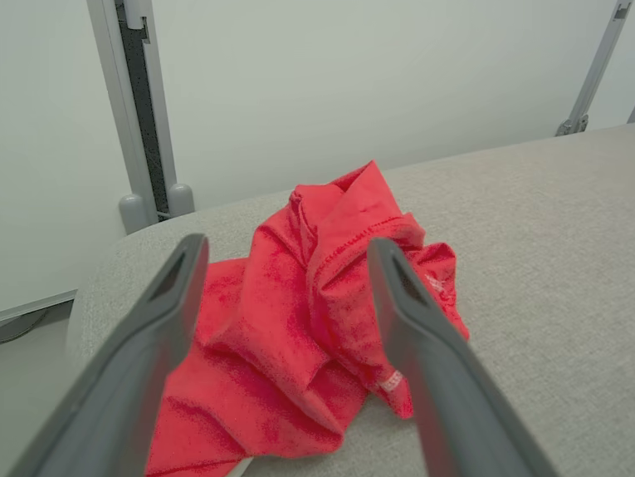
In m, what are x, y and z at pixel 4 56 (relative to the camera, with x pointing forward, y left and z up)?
(0.447, 0.377, 0.220)

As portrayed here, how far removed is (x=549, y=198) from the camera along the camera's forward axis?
445mm

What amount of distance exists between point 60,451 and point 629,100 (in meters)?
1.32

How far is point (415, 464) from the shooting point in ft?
0.72

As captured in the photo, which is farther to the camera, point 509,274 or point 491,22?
point 491,22

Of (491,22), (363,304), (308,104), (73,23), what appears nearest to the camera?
(363,304)

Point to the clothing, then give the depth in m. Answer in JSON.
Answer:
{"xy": [301, 338], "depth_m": 0.192}

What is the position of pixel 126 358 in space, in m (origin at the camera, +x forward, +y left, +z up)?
(0.069, 0.033, -0.021)

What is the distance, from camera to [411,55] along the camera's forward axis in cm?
74.4

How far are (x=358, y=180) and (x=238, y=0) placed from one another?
1.467 feet

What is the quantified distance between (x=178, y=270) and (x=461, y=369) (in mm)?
61

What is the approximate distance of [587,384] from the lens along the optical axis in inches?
10.34

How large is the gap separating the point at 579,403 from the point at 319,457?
161 mm

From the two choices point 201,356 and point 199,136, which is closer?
point 201,356

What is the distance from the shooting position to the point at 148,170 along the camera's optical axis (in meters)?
0.63

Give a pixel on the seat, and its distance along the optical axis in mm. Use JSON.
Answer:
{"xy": [592, 263], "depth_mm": 355}

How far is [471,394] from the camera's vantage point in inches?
2.60

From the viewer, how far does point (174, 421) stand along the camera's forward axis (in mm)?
192

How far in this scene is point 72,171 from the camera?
565mm
